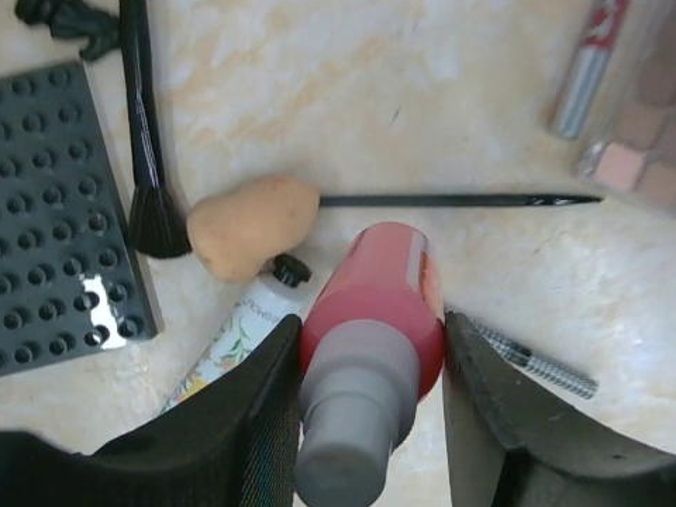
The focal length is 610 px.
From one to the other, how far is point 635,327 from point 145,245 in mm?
227

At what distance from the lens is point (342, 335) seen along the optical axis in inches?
4.73

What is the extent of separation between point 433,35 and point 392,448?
0.214 metres

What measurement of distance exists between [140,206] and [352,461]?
20.3 centimetres

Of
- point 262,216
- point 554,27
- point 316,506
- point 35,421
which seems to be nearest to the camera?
point 316,506

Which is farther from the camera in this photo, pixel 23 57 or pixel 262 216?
pixel 23 57

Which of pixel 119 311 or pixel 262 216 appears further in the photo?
pixel 119 311

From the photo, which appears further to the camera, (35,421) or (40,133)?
(35,421)

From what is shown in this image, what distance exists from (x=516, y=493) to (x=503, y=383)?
29 millimetres

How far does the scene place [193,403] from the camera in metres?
0.092

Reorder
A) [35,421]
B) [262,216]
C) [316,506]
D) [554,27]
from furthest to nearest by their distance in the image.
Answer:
[35,421]
[554,27]
[262,216]
[316,506]

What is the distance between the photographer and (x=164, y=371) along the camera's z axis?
28.8 centimetres

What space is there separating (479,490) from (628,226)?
21.9cm

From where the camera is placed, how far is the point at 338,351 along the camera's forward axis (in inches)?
4.51

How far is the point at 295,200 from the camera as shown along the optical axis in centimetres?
24.9

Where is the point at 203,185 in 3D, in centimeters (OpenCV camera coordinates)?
(-6.0, -3.1, 28.0)

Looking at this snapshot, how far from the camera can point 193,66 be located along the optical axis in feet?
0.903

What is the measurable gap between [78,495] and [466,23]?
0.268m

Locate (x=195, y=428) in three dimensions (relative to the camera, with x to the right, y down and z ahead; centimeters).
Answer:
(-1.8, 2.3, 8.0)

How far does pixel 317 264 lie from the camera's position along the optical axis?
280mm

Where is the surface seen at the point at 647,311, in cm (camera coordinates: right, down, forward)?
(14.5, 2.7, 27.6)

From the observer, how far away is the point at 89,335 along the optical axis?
10.93 inches

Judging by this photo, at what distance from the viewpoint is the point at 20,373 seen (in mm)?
291
